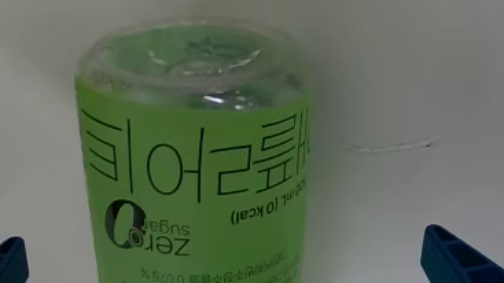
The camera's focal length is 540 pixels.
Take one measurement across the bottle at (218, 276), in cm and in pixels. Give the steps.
Actual size ≈ 5.7 cm
Edges: (98, 276), (300, 276)
Size in the image = 300 - 98 = 202 px
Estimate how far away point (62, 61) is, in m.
0.204
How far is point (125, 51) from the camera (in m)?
0.160
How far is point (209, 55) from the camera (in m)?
0.155
